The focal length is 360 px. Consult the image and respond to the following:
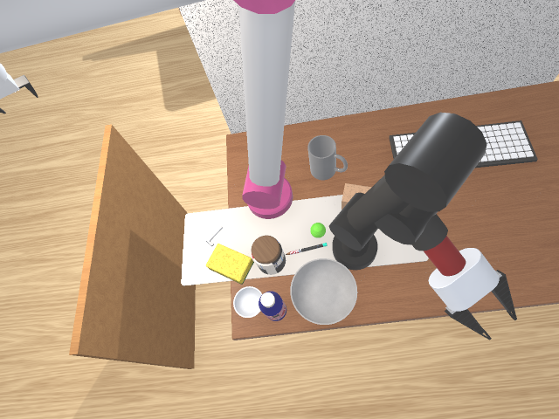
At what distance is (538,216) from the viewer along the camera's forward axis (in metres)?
0.90

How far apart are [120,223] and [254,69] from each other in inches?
27.50

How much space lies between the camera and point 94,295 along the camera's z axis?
0.88 m

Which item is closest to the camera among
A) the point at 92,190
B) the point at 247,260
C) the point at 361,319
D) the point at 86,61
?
the point at 361,319

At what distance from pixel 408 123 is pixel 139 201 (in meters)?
0.87

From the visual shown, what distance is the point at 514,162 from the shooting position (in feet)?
3.15

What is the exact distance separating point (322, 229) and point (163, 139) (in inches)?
53.58

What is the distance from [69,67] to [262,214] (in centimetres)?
212.3

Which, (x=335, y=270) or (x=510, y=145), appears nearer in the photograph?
(x=335, y=270)

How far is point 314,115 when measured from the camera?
1.24m

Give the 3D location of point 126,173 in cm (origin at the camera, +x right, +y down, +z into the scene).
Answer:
(-47.2, -11.2, 112.1)

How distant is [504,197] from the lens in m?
0.93

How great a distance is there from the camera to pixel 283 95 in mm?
616

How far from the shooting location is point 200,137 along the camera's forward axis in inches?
76.80

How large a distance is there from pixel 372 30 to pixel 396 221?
628mm

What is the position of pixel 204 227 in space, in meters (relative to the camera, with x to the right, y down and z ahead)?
(-0.208, 0.050, 1.012)

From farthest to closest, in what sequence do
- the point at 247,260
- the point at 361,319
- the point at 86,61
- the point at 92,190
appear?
the point at 86,61, the point at 92,190, the point at 247,260, the point at 361,319

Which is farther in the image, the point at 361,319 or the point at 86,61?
the point at 86,61

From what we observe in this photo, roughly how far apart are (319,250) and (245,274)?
0.20m

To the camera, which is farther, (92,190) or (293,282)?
(92,190)

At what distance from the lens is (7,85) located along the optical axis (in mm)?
689

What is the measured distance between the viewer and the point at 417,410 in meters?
1.28

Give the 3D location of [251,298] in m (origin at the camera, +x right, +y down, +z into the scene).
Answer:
(-0.068, 0.220, 0.906)
